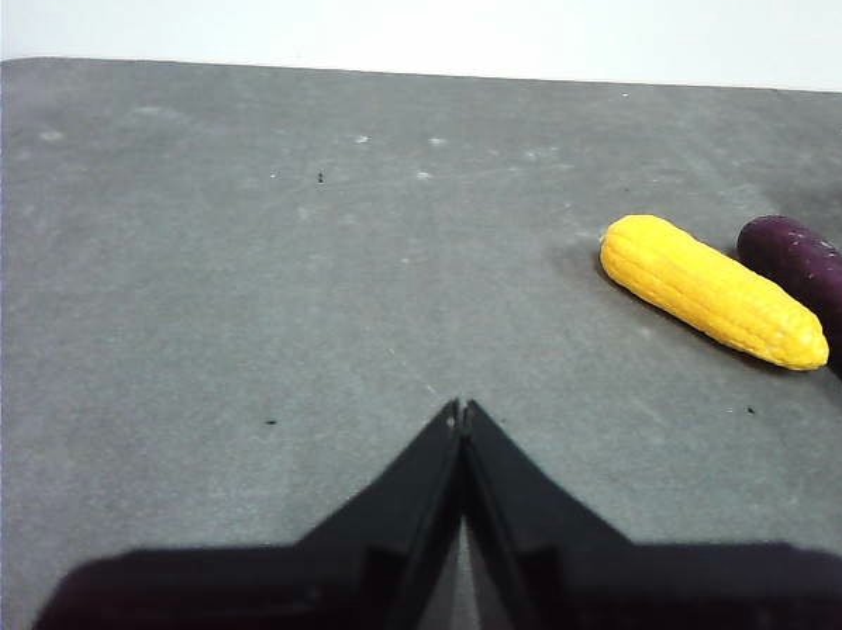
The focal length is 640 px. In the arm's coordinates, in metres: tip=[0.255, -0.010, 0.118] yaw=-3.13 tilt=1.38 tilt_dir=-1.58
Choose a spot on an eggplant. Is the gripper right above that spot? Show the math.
Eggplant: pixel (777, 246)
Spot straight below the gripper: below the image
Error right in the image ≈ 0.193 m
Error up in the image ≈ 0.233 m
Image right, in the arm's axes = (cos(yaw), sin(yaw)) = (cos(-3.13), sin(-3.13)) = (-1.000, -0.012)
Image up, in the arm's axes = (-sin(yaw), cos(yaw)) = (0.012, -1.000)
Move = error right × image right + error up × image up = 0.193 × (-1.000, -0.012) + 0.233 × (0.012, -1.000) = (-0.190, -0.235) m
New position = tip + move = (0.255, -0.010) + (-0.190, -0.235) = (0.065, -0.245) m
Length of the move = √((-0.190)² + (-0.235)²) = 0.302 m
Lined up (within 0.02 m)? 0.302 ≥ 0.02, so no
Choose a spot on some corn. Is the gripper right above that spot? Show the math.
Corn: pixel (649, 256)
Spot straight below the gripper: below the image
Error right in the image ≈ 0.112 m
Error up in the image ≈ 0.214 m
Image right, in the arm's axes = (cos(yaw), sin(yaw)) = (cos(-3.13), sin(-3.13)) = (-1.000, -0.012)
Image up, in the arm's axes = (-sin(yaw), cos(yaw)) = (0.012, -1.000)
Move = error right × image right + error up × image up = 0.112 × (-1.000, -0.012) + 0.214 × (0.012, -1.000) = (-0.109, -0.215) m
New position = tip + move = (0.255, -0.010) + (-0.109, -0.215) = (0.146, -0.225) m
Length of the move = √((-0.109)² + (-0.215)²) = 0.241 m
Lined up (within 0.02 m)? 0.241 ≥ 0.02, so no
